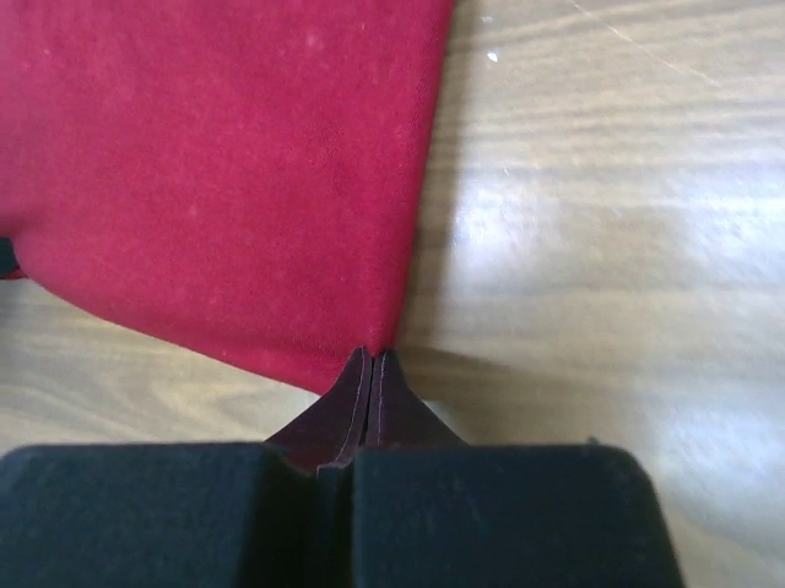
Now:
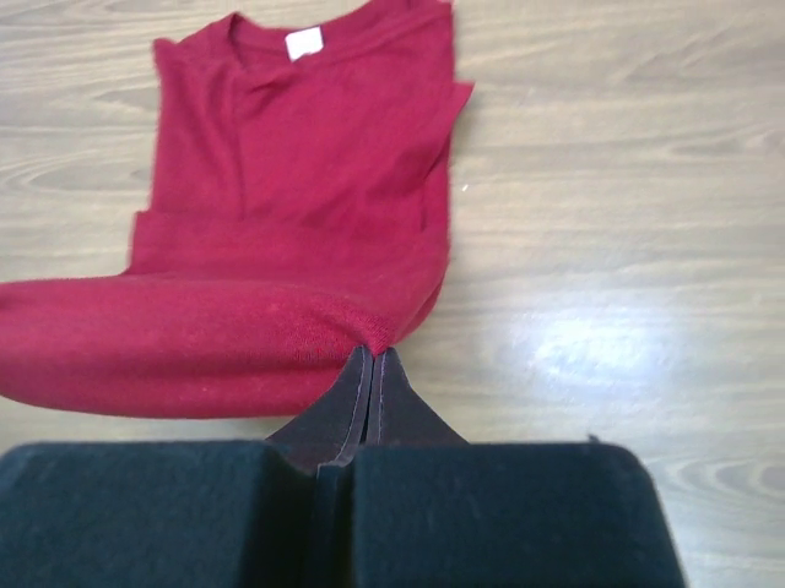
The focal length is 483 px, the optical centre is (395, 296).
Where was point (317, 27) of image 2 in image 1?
out of view
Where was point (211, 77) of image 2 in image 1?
out of view
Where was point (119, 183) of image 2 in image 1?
out of view
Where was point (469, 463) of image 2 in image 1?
on the gripper
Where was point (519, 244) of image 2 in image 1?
[619, 203]
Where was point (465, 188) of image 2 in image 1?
[493, 57]
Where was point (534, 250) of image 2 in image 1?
[657, 220]
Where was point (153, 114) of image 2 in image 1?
out of view
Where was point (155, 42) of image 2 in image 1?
out of view
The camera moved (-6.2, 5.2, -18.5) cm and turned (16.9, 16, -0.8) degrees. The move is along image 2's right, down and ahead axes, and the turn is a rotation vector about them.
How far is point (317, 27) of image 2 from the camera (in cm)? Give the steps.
In image 1: out of view, so can't triangulate
Depth: about 38.3 cm
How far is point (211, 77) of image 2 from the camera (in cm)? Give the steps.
In image 1: out of view, so can't triangulate
Depth: about 37.8 cm
